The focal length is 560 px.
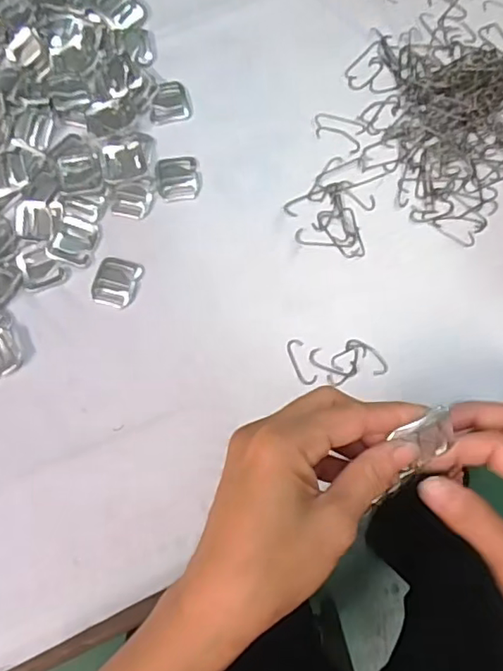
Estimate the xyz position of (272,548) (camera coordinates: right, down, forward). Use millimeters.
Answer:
(8, 82, 208)

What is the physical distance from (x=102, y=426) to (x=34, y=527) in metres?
0.077

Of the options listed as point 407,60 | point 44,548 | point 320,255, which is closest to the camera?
point 44,548

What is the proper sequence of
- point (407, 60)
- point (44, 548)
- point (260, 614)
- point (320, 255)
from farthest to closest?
point (407, 60) → point (320, 255) → point (44, 548) → point (260, 614)

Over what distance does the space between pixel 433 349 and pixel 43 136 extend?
331mm

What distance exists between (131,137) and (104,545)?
0.297 meters

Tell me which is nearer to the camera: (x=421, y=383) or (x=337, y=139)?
(x=421, y=383)

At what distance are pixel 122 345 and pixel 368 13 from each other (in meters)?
0.337

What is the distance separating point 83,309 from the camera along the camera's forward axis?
411mm

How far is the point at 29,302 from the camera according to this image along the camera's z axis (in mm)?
414

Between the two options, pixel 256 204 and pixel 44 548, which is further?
pixel 256 204

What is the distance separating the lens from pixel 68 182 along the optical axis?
438 mm

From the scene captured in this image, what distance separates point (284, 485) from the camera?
0.706ft

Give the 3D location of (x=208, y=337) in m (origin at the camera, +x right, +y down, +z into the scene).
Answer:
(-0.030, 0.002, 0.399)

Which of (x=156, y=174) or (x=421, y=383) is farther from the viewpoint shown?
(x=156, y=174)

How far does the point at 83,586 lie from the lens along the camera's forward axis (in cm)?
34.7

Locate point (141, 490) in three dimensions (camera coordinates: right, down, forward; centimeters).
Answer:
(-7.2, 10.3, 36.8)

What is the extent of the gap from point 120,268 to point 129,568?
20.6 centimetres

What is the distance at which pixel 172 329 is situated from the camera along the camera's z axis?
1.324ft

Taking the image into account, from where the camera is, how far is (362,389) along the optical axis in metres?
0.376

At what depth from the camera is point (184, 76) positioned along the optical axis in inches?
18.62

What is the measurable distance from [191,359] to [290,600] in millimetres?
211

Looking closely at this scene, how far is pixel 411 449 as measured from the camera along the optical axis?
24.7cm
